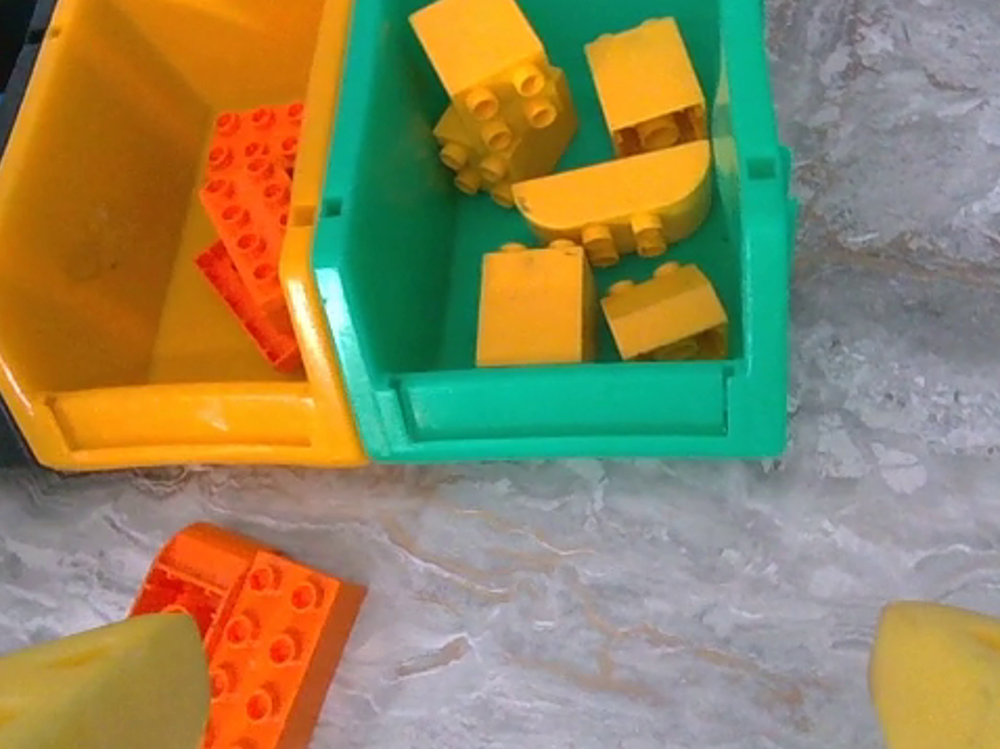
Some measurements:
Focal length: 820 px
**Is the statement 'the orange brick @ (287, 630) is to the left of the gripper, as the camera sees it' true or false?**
true

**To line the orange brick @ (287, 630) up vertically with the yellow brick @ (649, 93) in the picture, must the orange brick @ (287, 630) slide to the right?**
yes

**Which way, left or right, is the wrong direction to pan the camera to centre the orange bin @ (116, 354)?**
right

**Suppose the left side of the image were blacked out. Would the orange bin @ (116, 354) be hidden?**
yes

